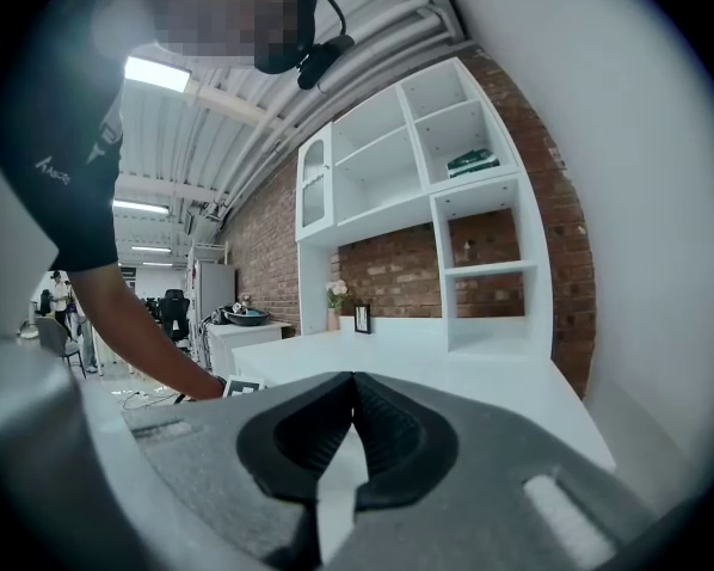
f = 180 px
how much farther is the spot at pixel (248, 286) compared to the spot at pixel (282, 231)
53.7 centimetres

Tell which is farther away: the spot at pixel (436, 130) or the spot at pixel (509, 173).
the spot at pixel (436, 130)

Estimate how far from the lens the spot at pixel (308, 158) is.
93.0 centimetres

